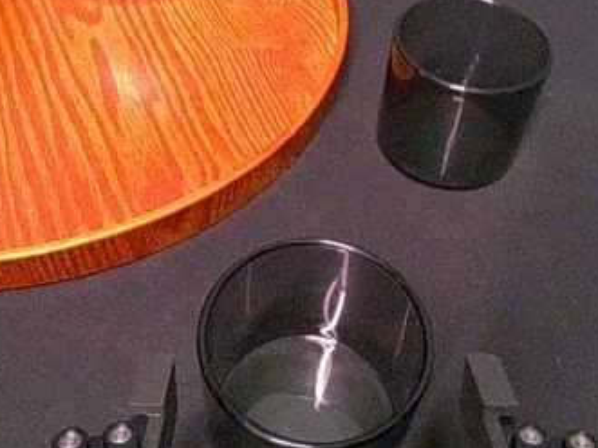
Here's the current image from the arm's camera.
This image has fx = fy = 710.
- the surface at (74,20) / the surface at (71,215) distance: 0.137 meters
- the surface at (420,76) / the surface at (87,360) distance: 0.163 meters
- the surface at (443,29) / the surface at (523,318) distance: 0.133 meters
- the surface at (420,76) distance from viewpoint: 0.277 meters
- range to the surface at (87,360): 0.256 meters
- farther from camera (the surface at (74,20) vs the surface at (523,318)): The surface at (74,20)
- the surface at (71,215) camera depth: 0.291 meters
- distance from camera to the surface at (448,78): 0.338 meters
